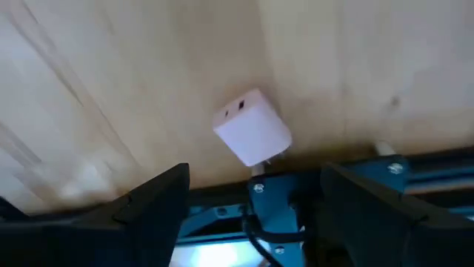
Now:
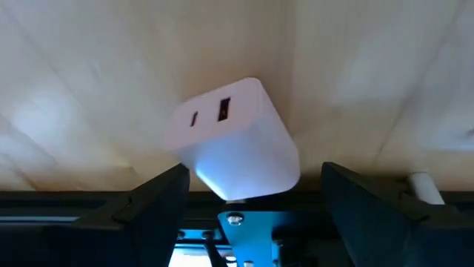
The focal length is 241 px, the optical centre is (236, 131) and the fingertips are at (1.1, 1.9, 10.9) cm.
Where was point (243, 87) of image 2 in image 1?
[250, 94]
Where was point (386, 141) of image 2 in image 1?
[345, 118]
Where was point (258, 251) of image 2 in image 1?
[281, 219]
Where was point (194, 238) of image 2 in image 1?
[231, 214]
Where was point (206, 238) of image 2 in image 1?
[241, 212]
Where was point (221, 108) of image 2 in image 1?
[239, 105]
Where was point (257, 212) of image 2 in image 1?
[273, 178]
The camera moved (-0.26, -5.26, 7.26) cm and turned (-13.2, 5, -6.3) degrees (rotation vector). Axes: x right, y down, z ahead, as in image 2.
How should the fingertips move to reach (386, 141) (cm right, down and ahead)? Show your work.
Match in image 1: (345, 118)
Lens distortion: small
With the camera's turn undone = (345, 118) rotated by (13.2, -5, 6.3) degrees = (328, 73)
Disparity in y = 73 - 141 = -68 px
Pixels from centre = 73 - 131 = -58 px
Depth = (focal length × move down - pixels from centre × move ahead) / disparity = (241 × (-5.26) - (-58) × 7.26) / (-68) = (-1267.66 - (-421.08)) / (-68) = -846.58 / (-68) = 12.4 cm
Right of the camera = (x - centre x) × depth / focal length = (386 - 236) × 12.4 / 241 = 7.7 cm
Down from the camera = (y - centre y) × depth / focal length = (141 - 131) × 12.4 / 241 = 0.5 cm
Offset = (right, down, depth) - fingertips = (7.7, 0.5, 12.4) - (1.1, 1.9, 10.9) = (6.6, -1.4, 1.5) cm
Is that point where the fingertips would close? no
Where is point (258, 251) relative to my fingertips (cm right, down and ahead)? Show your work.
Match in image 1: (281, 219)
Lens distortion: small
With the camera's turn undone = (281, 219) rotated by (13.2, -5, 6.3) degrees = (251, 162)
Disparity in y = 162 - 251 = -89 px
Pixels from centre = 162 - 131 = 31 px
Depth = (focal length × move down - pixels from centre × move ahead) / disparity = (241 × (-5.26) - 31 × 7.26) / (-89) = (-1267.66 - 225.06) / (-89) = -1492.72 / (-89) = 16.8 cm
Right of the camera = (x - centre x) × depth / focal length = (258 - 236) × 16.8 / 241 = 1.5 cm
Down from the camera = (y - centre y) × depth / focal length = (251 - 131) × 16.8 / 241 = 8.4 cm
Offset = (right, down, depth) - fingertips = (1.5, 8.4, 16.8) - (1.1, 1.9, 10.9) = (0.4, 6.5, 5.9) cm
Is that point where the fingertips would close? no
